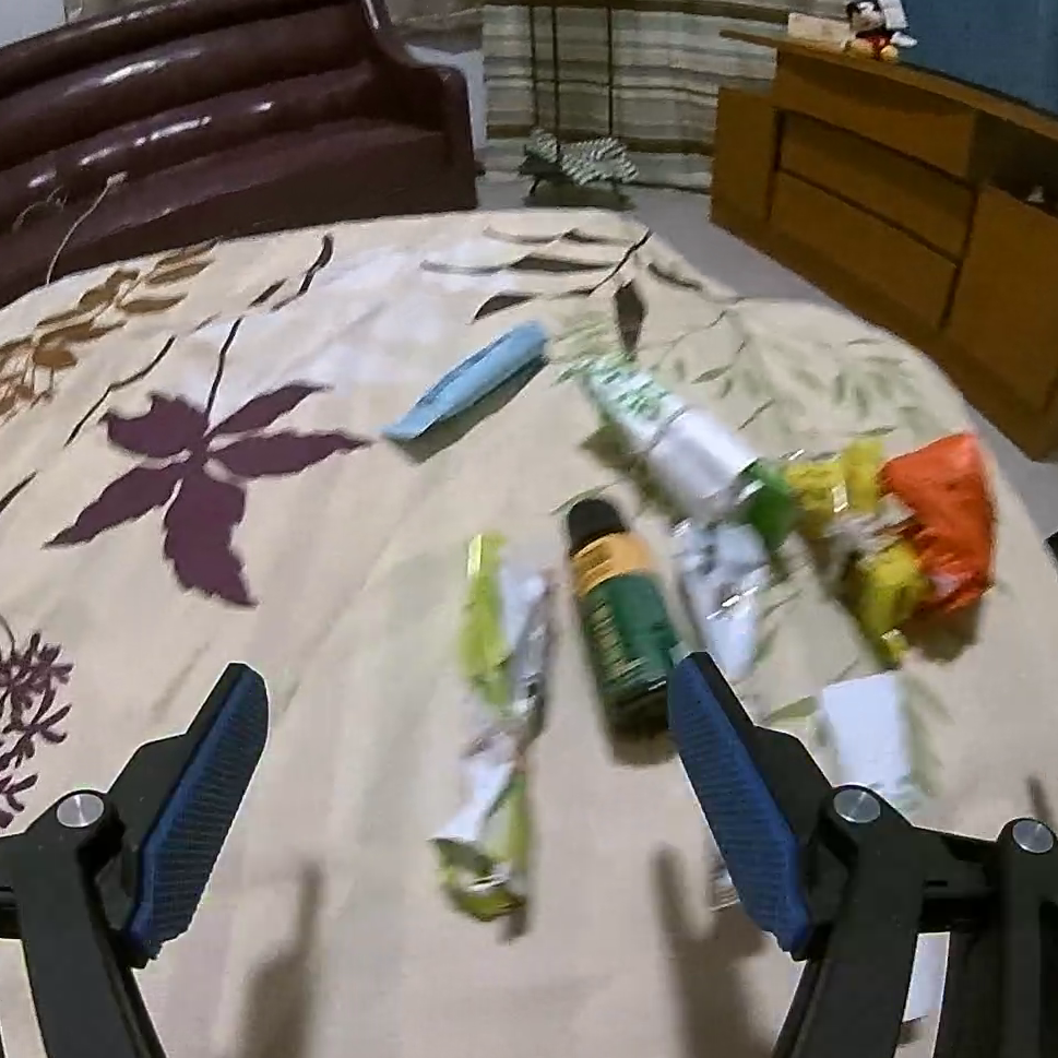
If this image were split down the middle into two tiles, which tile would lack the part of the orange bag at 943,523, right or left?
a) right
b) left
b)
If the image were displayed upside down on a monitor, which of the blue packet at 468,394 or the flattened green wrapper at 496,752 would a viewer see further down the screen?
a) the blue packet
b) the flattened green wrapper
a)
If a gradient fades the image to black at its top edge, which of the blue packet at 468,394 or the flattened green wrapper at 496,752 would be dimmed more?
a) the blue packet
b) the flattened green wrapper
a)
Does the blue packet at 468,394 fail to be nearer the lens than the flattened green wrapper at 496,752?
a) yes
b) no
a)
